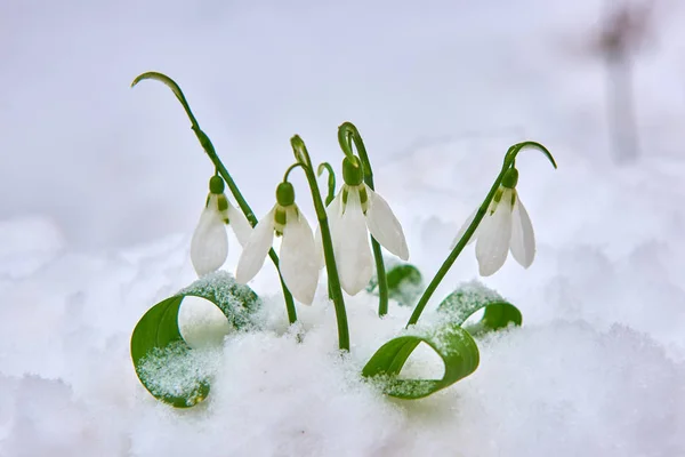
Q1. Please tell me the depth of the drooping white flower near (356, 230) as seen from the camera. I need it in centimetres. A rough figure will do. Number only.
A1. 22

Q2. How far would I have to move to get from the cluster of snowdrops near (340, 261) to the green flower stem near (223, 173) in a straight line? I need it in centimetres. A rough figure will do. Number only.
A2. 4

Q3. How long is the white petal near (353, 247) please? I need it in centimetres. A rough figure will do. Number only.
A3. 2

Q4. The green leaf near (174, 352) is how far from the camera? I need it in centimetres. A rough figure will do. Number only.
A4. 24

